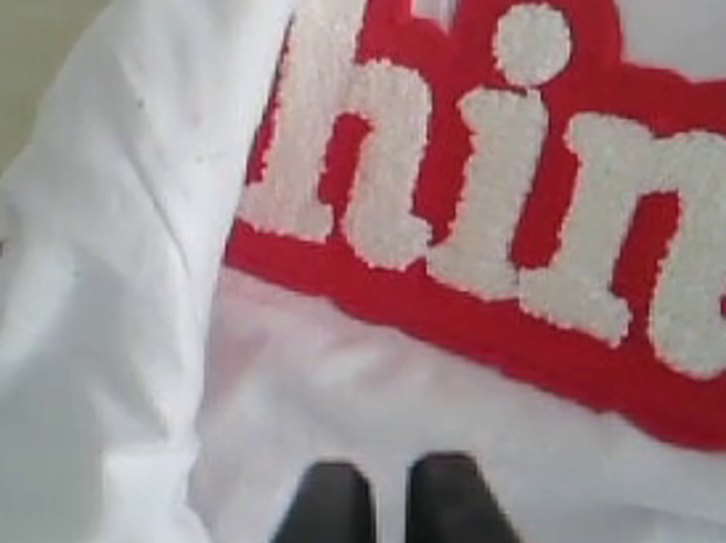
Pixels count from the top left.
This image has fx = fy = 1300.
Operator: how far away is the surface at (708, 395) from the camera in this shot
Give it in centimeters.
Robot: 24.3
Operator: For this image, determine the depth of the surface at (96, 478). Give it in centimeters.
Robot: 29.8
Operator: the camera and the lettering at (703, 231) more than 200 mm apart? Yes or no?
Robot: Yes
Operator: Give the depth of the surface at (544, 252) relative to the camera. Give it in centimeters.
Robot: 26.2
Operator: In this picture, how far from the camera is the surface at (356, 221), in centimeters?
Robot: 28.3
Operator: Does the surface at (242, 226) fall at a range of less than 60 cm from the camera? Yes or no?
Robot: Yes
